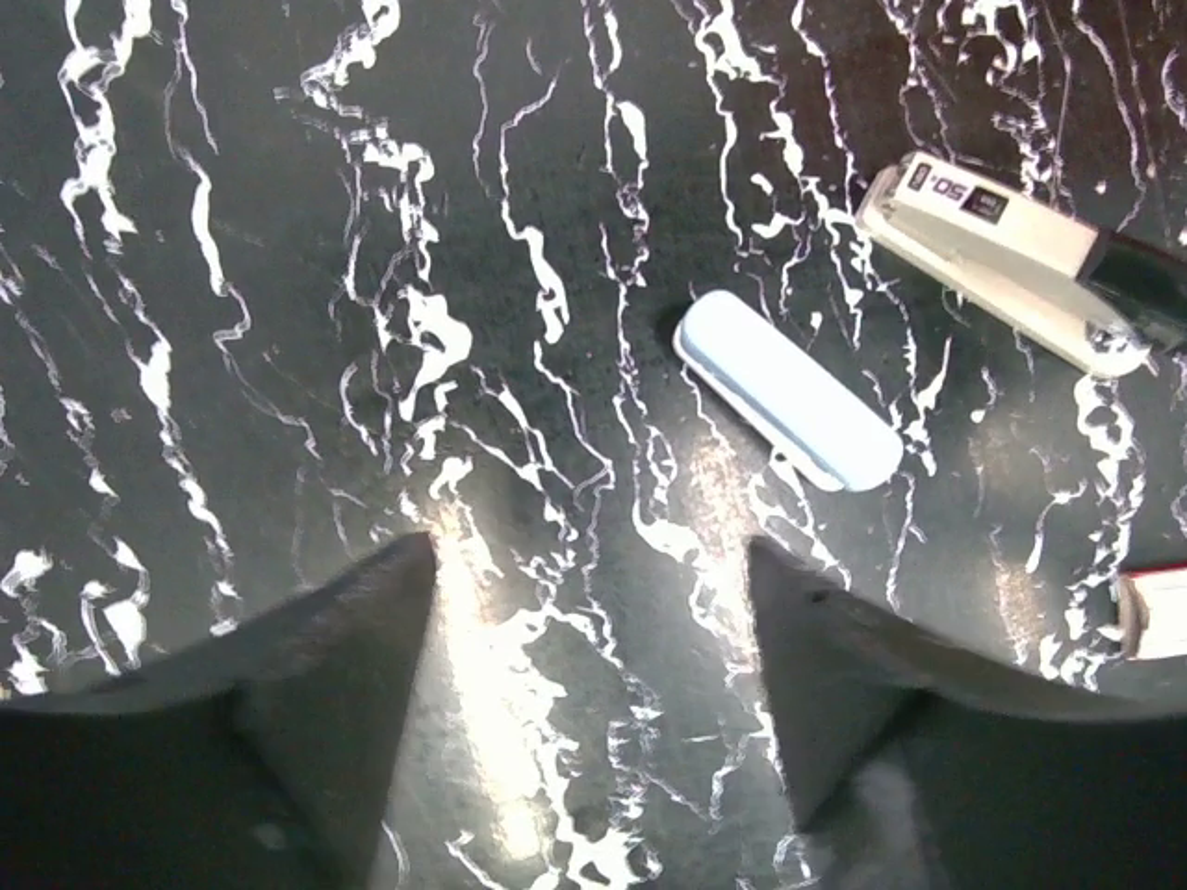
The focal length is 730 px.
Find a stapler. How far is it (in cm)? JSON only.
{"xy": [1089, 292], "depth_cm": 29.6}
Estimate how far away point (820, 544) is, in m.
0.34
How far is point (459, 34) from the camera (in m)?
0.33
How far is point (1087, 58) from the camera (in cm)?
34.4
